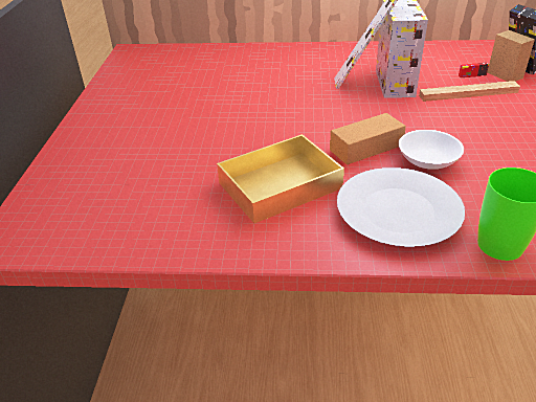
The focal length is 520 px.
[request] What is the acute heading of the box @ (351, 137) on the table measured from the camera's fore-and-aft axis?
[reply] about 64 deg
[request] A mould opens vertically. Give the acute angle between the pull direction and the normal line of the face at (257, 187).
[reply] about 0 deg
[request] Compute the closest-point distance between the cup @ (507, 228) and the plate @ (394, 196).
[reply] about 0.020 meters
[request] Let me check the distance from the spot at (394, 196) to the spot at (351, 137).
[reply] about 0.119 meters
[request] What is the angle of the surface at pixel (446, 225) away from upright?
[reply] about 77 deg
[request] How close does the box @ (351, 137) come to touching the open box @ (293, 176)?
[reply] about 0.040 meters
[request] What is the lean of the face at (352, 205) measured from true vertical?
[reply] about 75 deg
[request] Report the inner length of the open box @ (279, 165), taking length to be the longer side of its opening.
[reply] about 0.141 meters
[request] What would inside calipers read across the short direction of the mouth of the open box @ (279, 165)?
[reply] about 0.103 meters
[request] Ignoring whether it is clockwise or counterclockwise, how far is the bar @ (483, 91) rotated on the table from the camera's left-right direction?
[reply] about 7 deg
